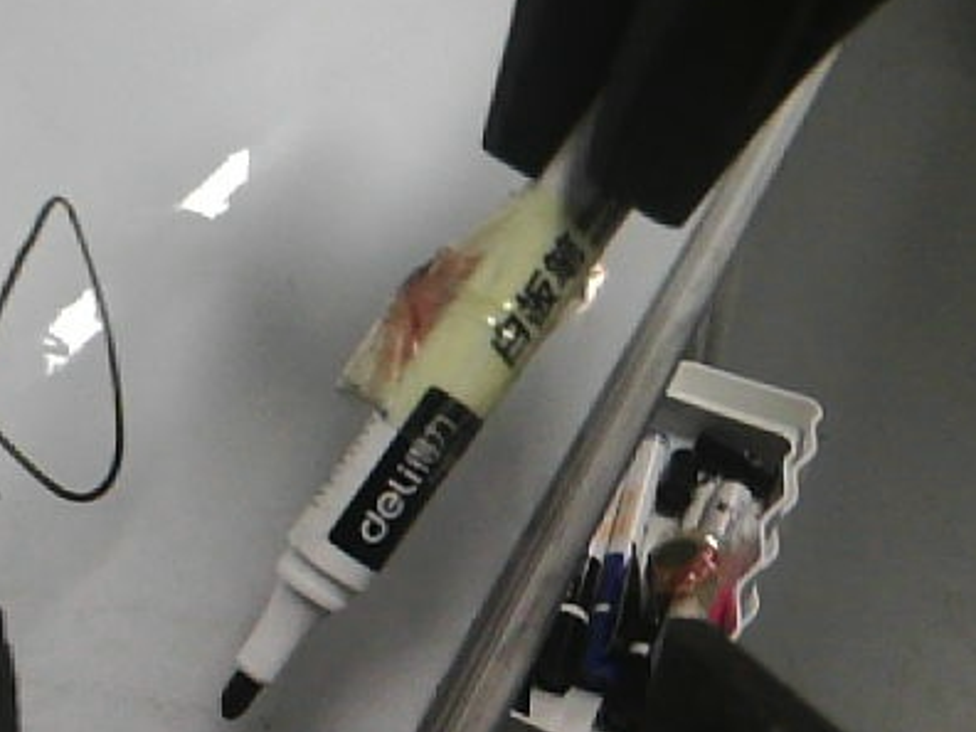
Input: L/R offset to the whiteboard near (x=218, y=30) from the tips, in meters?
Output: 0.025 meters to the left
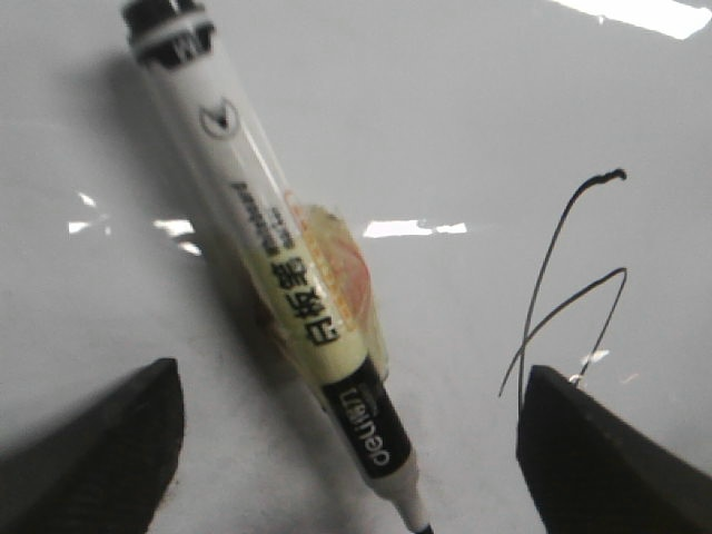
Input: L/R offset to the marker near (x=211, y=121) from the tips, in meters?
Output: 0.027 meters to the left
